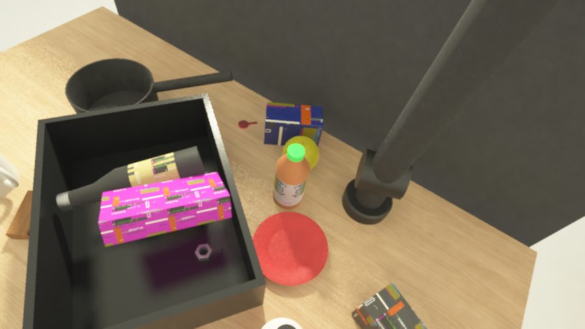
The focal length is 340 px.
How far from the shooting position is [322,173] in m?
0.744

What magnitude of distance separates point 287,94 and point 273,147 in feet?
0.592

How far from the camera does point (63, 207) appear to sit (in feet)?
1.771

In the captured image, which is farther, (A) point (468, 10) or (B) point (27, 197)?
(B) point (27, 197)

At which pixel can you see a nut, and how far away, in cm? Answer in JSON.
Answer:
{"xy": [202, 248], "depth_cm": 60.7}

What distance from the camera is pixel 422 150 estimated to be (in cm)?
47.5

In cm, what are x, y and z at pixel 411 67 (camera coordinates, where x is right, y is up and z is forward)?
(22.3, 18.3, 63.3)

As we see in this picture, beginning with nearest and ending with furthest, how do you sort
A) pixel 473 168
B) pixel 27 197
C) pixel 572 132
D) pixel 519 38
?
pixel 519 38, pixel 572 132, pixel 27 197, pixel 473 168

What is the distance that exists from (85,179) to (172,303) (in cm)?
31.6

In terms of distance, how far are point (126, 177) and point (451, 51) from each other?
49.6 cm

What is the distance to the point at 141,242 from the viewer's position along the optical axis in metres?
0.608

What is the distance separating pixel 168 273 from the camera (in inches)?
22.92

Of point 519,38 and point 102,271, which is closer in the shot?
point 519,38

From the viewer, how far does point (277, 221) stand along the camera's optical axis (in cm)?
65.2

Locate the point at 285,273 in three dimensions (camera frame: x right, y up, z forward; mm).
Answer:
(-12, -194, 597)

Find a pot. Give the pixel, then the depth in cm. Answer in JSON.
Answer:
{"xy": [125, 85], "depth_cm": 80.6}

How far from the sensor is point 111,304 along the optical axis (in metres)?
0.544

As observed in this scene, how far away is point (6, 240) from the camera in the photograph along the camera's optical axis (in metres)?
0.587

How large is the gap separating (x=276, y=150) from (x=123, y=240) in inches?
15.12

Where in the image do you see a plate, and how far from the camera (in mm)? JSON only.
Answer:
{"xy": [290, 248], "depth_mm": 631}

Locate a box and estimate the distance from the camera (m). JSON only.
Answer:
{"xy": [162, 207], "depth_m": 0.481}
